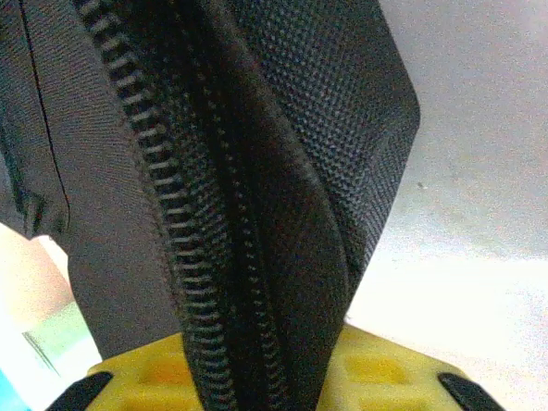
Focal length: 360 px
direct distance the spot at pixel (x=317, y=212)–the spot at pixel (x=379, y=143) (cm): 2.0
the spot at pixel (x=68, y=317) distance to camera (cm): 44.8
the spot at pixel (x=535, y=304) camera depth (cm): 8.9
